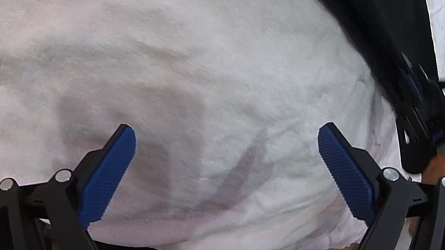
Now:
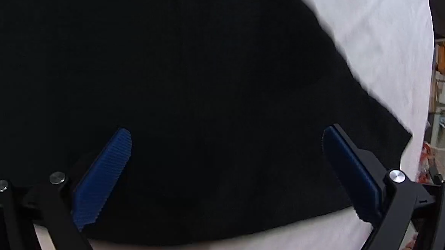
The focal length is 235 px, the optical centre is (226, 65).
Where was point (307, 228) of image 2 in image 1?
[396, 126]
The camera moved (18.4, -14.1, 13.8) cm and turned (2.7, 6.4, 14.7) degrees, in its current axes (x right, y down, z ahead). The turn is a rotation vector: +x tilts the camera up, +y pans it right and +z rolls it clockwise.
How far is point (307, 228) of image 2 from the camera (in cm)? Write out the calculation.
In image 1: (396, 126)
Lens distortion: too large to triangulate
Depth ≈ 21.0 cm
